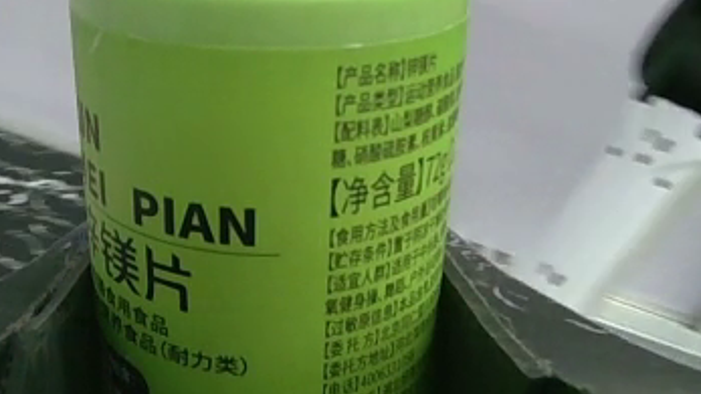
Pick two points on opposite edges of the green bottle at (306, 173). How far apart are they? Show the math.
True size ≈ 4.4 cm
Edge pixels: (85, 173), (449, 173)
Size in the image = 449 - 85 = 364 px
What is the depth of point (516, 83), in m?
0.74
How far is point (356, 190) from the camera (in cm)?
8.6
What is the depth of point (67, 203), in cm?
78.9
